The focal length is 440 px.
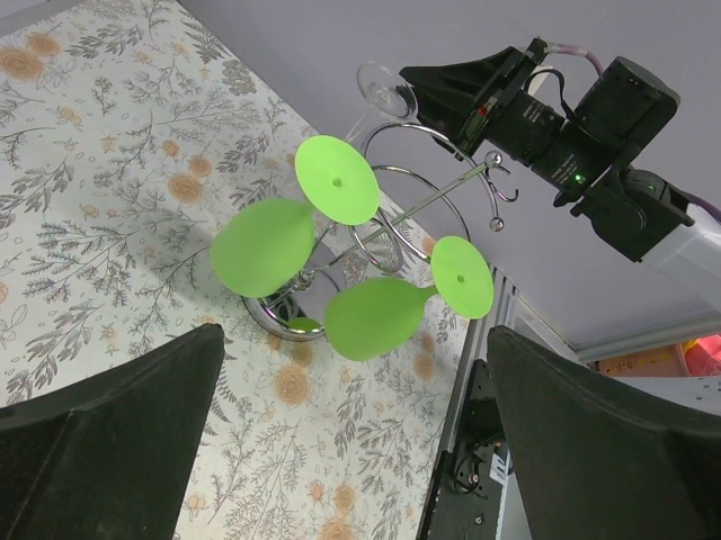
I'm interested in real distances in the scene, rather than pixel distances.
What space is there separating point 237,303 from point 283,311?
0.178 ft

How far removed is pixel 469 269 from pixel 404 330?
0.092m

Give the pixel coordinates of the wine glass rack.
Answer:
[381,250]

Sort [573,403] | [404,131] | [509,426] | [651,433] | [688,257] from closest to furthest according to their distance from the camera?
[651,433]
[573,403]
[509,426]
[688,257]
[404,131]

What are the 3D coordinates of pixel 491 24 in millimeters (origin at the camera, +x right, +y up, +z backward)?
(166, 325, -560)

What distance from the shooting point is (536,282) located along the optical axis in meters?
0.854

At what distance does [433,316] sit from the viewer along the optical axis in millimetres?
702

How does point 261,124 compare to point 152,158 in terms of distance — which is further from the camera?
point 261,124

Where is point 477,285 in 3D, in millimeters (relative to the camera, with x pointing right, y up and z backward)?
(100, -8, -385)

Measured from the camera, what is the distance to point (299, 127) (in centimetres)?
67.6

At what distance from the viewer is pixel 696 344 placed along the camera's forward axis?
81.4 cm

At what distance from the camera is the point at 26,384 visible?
1.200 ft

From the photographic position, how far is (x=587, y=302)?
846mm

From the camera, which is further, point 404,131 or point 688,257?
point 404,131

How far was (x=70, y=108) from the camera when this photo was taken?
47.3 cm

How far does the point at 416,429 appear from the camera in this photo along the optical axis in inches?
23.60

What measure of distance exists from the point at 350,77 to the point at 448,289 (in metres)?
0.456

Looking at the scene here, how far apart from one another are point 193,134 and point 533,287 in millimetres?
665
